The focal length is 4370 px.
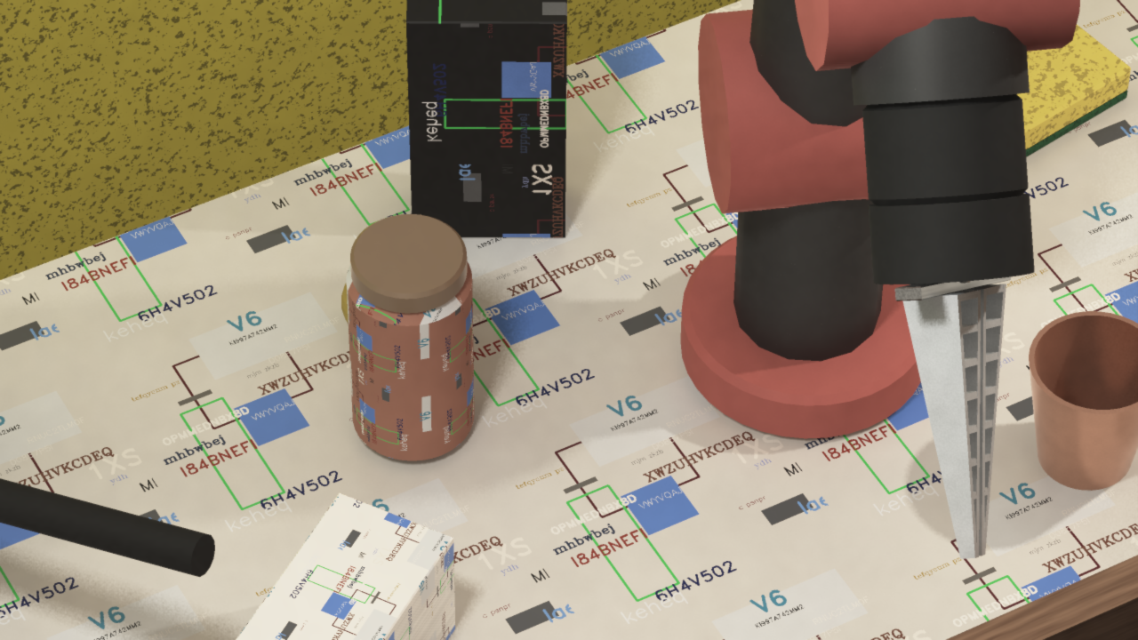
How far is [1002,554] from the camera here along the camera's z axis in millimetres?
2330

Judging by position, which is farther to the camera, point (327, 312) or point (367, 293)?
point (327, 312)

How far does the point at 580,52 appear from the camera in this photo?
313.0 cm

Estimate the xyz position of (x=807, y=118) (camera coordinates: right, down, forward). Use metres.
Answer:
(0.122, -0.103, 2.234)

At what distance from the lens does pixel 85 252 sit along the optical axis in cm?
247.6

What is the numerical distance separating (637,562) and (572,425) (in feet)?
0.337

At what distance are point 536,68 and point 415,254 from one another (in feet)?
0.502

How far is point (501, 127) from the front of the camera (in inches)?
95.24

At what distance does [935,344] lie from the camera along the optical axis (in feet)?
6.426

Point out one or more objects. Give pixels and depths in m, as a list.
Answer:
- box [488,115]: 2.412 m
- jar [411,337]: 2.291 m

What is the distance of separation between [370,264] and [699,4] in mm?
918

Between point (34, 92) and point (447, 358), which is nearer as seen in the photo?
point (447, 358)

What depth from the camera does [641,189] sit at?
2512 mm

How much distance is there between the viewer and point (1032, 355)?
2326 mm

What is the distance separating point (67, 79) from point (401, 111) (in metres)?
0.285

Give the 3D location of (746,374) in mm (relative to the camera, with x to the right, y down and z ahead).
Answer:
(96, 30, 2369)

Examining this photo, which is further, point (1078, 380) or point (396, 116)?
point (396, 116)

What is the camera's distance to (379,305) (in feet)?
7.487
